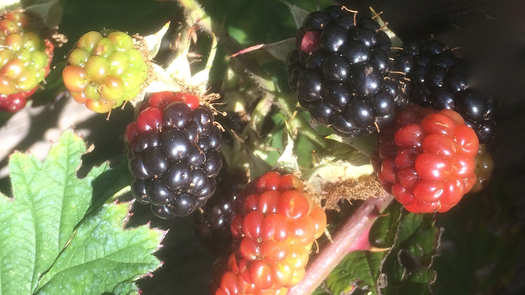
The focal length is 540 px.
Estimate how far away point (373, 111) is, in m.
0.09
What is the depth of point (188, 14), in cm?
10.7
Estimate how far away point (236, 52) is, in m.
0.11
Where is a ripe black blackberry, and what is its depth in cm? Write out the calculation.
Pixel: (345, 72)
Edge pixels: (315, 12), (374, 132)
Span in pixels = √((374 - 315)² + (132 - 12)²) = 134 px
True span ≈ 2.1 cm
Depth = focal length · true span / span in pixels = 540 · 2.1 / 134 = 8.5 cm
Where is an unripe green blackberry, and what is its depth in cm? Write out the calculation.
Pixel: (106, 70)
Edge pixels: (71, 94), (140, 44)
Span in pixels = √((140 - 71)² + (94 - 44)²) = 85 px
True span ≈ 1.4 cm
Depth = focal length · true span / span in pixels = 540 · 1.4 / 85 = 8.9 cm
